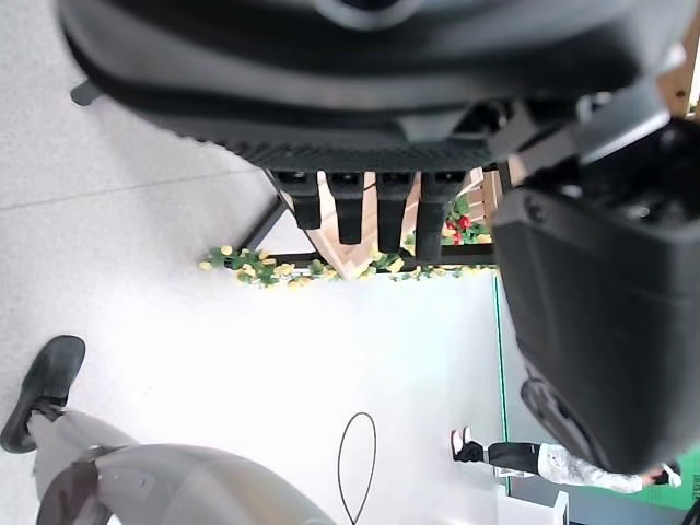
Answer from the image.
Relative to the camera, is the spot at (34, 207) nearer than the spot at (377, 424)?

Yes.

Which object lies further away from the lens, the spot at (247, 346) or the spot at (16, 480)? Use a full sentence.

When the spot at (247, 346) and the spot at (16, 480) are compared by camera distance, the farther is the spot at (247, 346).

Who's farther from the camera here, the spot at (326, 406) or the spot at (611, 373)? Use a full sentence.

Between the spot at (326, 406) and the spot at (611, 373), the object deeper in the scene is the spot at (326, 406).

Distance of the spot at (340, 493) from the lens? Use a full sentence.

Along the camera's viewing axis, the spot at (340, 493) is 48.4 inches out.

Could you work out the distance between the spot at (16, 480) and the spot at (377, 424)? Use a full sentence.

A string stretched from the spot at (16, 480) to the spot at (377, 424) would measure 46.9 inches.

